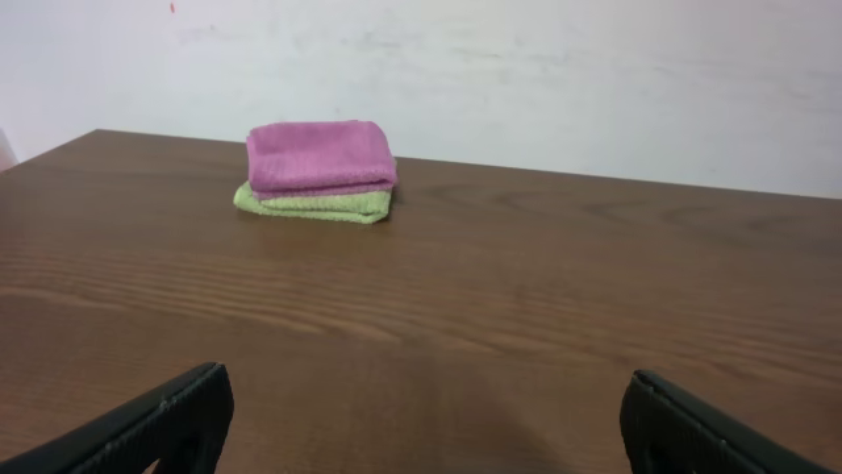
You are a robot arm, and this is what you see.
Does the magenta cloth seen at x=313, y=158 appear on the left or right relative to the tool tip?
left
Robot self-check: advance 86 cm in gripper direction; still short of the magenta cloth? Answer yes or no.
no
